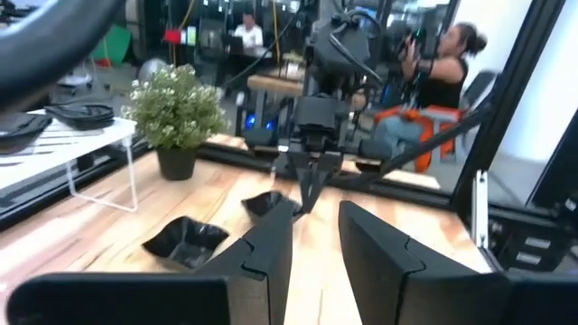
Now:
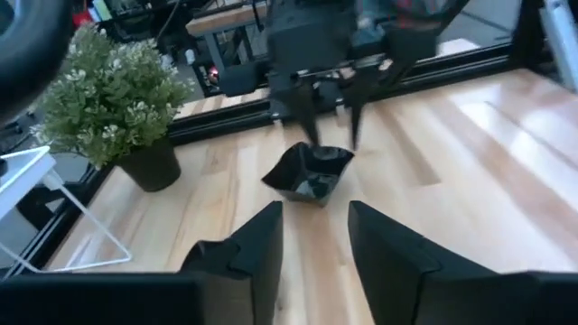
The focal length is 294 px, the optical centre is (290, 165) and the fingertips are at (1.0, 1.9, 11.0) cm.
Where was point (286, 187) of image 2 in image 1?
[257, 213]
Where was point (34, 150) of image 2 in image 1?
[128, 121]
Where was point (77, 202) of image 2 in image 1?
[130, 161]
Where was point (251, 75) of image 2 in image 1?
[268, 137]
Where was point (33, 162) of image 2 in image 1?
[125, 127]
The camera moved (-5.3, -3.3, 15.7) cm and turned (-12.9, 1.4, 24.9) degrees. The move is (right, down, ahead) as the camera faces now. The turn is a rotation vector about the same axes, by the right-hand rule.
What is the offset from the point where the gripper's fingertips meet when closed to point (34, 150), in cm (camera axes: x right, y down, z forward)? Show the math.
Match in image 1: (128, 121)
Lens distortion: small
Without the rotation = (128, 121) rotated by (12.9, -1.4, -24.9) degrees = (95, 131)
Disparity in x = 95 - 34 = 61 px
Pixels from centre = 95 - 290 = -195 px
Depth = (focal length × move right - pixels from centre × move ahead) / disparity = (294 × (-5.3) - (-195) × 15.7) / 61 = (-1558.2 - (-3061.5)) / 61 = 1503.3 / 61 = 24.6 cm
Right of the camera ≈ -21.8 cm
Down from the camera ≈ -1.3 cm
Offset = (right, down, depth) - fingertips = (-21.8, -1.3, 24.6) - (1.0, 1.9, 11.0) = (-22.8, -3.2, 13.6) cm
Would the fingertips close on that exact spot? no
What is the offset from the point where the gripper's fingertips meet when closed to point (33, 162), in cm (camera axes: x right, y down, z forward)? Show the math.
Match in image 1: (125, 127)
Lens distortion: small
Without the rotation = (125, 127) rotated by (12.9, -1.4, -24.9) degrees = (96, 138)
Disparity in x = 96 - 33 = 63 px
Pixels from centre = 96 - 290 = -194 px
Depth = (focal length × move right - pixels from centre × move ahead) / disparity = (294 × (-5.3) - (-194) × 15.7) / 63 = (-1558.2 - (-3045.8)) / 63 = 1487.6 / 63 = 23.6 cm
Right of the camera ≈ -21.0 cm
Down from the camera ≈ -0.2 cm
Offset = (right, down, depth) - fingertips = (-21.0, -0.2, 23.6) - (1.0, 1.9, 11.0) = (-22.0, -2.1, 12.6) cm
Would the fingertips close on that exact spot? no
